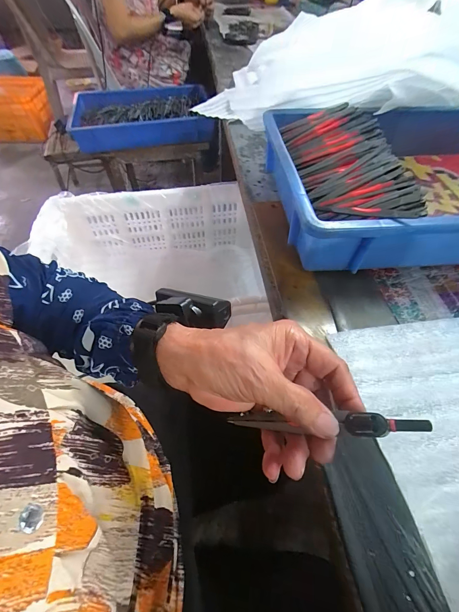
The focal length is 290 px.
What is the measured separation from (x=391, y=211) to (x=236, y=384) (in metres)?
0.23

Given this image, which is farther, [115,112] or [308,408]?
[115,112]

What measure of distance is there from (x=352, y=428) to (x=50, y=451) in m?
0.19

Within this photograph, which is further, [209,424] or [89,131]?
[89,131]

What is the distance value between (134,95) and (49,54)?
107.2cm

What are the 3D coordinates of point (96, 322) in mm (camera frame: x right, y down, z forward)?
(-110, 13, 234)

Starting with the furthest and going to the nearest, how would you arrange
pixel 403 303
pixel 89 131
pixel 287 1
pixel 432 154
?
pixel 287 1 → pixel 89 131 → pixel 432 154 → pixel 403 303

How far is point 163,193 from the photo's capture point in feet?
2.11

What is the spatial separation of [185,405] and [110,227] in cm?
48.6

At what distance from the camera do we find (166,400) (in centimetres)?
41.1

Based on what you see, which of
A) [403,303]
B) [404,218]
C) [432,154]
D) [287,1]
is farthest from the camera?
[287,1]

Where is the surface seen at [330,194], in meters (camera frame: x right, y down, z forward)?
(0.113, -0.124, 0.319)

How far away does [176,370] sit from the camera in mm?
200

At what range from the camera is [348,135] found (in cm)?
35.0

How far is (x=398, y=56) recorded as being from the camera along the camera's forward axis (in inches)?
18.27

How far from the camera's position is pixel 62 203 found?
61.8cm

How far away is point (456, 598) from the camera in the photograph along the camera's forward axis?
0.18 m

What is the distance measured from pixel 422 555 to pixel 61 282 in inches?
14.08

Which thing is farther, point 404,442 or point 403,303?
point 403,303

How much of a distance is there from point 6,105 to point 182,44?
4.252 feet

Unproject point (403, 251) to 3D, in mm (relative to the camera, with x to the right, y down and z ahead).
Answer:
(188, -59, 309)

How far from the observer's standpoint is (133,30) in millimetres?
1047

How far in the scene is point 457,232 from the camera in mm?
285
